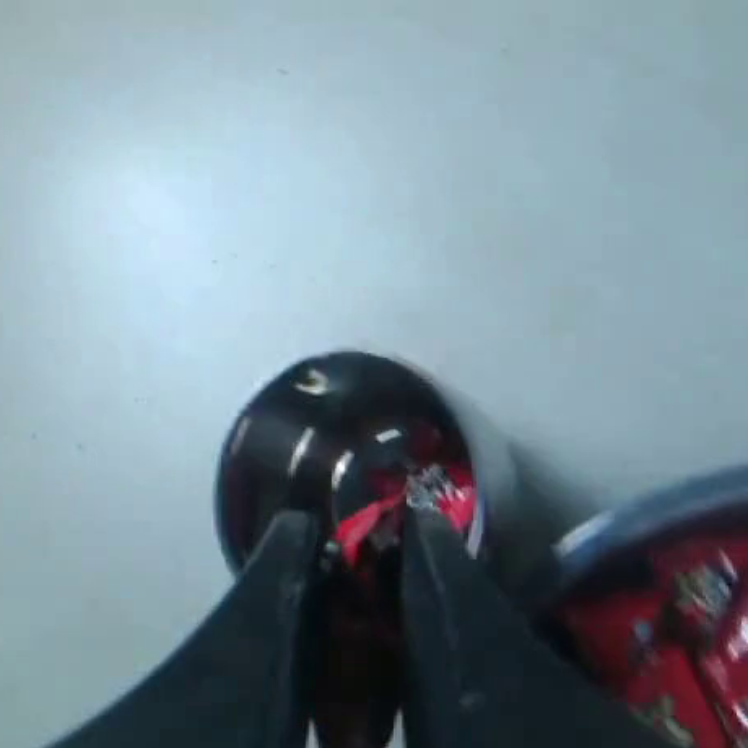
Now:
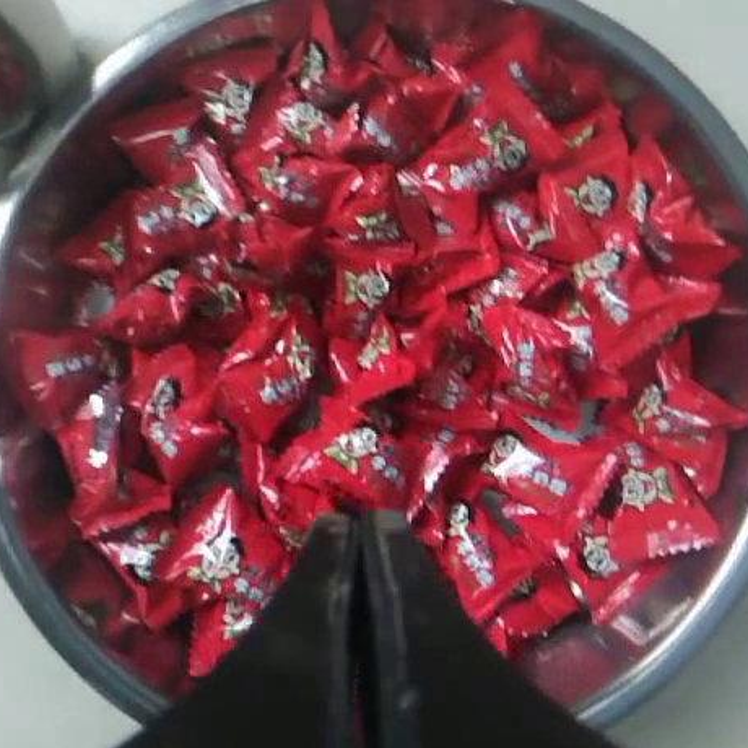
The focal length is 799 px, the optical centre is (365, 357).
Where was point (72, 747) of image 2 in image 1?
out of view
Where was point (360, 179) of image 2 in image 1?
out of view
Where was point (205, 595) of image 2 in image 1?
out of view
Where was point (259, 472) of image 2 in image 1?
out of view
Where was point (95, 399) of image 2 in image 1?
out of view
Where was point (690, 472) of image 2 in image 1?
out of view
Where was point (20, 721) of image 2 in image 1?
out of view
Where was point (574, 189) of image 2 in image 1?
out of view
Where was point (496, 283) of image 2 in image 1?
out of view
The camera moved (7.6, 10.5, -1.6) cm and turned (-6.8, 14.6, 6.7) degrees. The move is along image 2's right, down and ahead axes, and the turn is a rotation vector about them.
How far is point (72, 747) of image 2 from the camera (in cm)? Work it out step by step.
Match in image 1: out of view, so can't triangulate
Depth by eye ≈ 24.9 cm
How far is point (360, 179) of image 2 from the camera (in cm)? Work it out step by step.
Match in image 1: out of view, so can't triangulate
Depth by eye ≈ 23.1 cm
